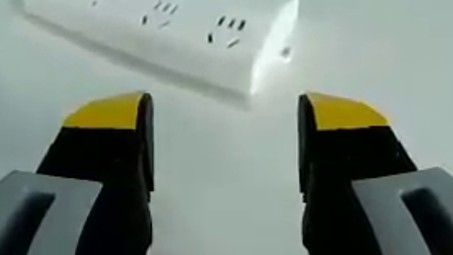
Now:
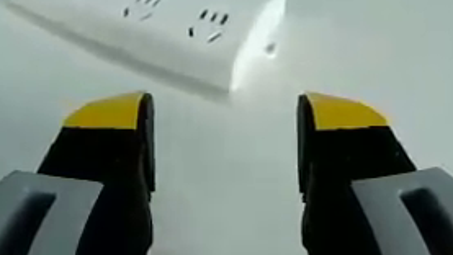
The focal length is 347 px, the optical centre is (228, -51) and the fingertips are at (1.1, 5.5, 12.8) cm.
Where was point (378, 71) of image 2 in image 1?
[387, 72]
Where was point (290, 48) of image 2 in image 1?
[303, 51]
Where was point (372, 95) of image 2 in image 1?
[373, 95]
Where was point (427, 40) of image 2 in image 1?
[434, 41]
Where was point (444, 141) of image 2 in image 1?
[445, 140]
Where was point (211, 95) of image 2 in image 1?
[228, 99]
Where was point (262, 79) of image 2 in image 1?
[278, 82]
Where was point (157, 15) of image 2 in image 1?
[175, 22]
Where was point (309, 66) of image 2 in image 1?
[318, 68]
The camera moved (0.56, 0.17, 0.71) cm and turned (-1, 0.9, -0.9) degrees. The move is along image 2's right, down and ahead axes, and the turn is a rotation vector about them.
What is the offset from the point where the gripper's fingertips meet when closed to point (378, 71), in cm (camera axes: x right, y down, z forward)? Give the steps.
Same point in image 1: (387, 72)
Lens distortion: too large to triangulate
Depth ≈ 19.1 cm
Right of the camera ≈ 9.3 cm
Down from the camera ≈ 7.6 cm
From the fingertips = (right, down, depth) - fingertips = (9.3, 7.6, 19.1) - (1.1, 5.5, 12.8) = (8.2, 2.1, 6.3) cm
Is that point where the fingertips would close? no
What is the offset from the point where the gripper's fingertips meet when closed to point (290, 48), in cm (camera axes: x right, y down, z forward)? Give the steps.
Same point in image 1: (303, 51)
Lens distortion: small
Corrected for the turn = (303, 51) rotated by (1, -0.9, 0.9) degrees = (295, 45)
Shift in x = 295 - 290 = 5 px, too small to triangulate
Depth ≈ 21.8 cm
Right of the camera ≈ 4.0 cm
Down from the camera ≈ 6.5 cm
From the fingertips = (right, down, depth) - fingertips = (4.0, 6.5, 21.8) - (1.1, 5.5, 12.8) = (2.9, 1.0, 9.0) cm
Is that point where the fingertips would close? no
